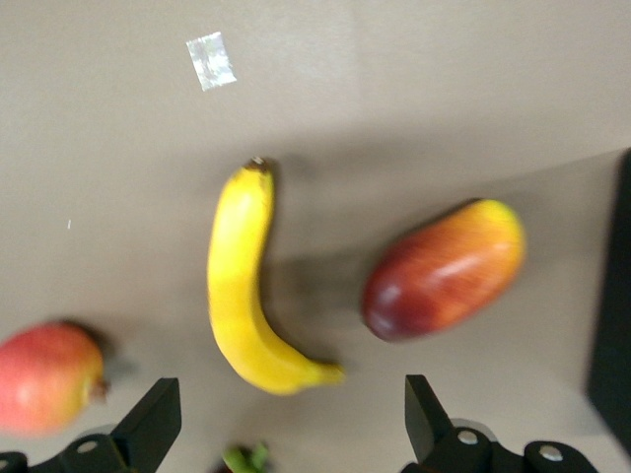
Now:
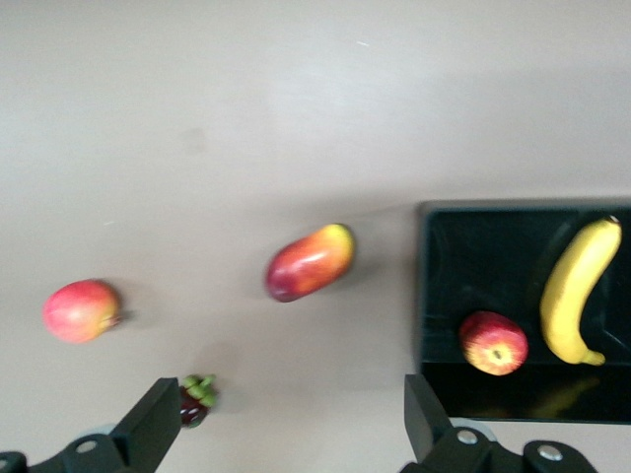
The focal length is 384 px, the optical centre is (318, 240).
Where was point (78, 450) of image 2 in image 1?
on the gripper
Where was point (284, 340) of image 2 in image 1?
[378, 386]
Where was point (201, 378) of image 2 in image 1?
[249, 449]
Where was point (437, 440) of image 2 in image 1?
on the gripper
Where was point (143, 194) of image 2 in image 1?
[125, 170]
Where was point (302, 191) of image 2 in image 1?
[416, 144]
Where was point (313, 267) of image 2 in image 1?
[459, 284]
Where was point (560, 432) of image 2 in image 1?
out of view
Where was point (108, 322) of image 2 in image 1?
[90, 392]
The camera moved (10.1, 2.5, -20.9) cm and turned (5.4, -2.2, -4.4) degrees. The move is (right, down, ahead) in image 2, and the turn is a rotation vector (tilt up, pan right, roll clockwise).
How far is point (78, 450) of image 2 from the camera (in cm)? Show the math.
Match in image 1: it moves with the camera, so can't triangulate
Estimated depth ≈ 10.1 cm
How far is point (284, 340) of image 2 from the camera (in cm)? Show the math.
Match in image 1: (378, 386)
Lens distortion: small
Without the rotation = (378, 386) rotated by (-5.4, 2.2, 4.4) degrees = (383, 435)
Shift in x = 383 - 284 = 99 px
Pixels from centre = 383 - 318 = 65 px
Depth = (focal length * move right - pixels from centre * move ahead) / shift = (384 * 10.1 - 65 * (-20.9)) / 99 = (3878.4 - (-1358.5)) / 99 = 5236.9 / 99 = 52.9 cm
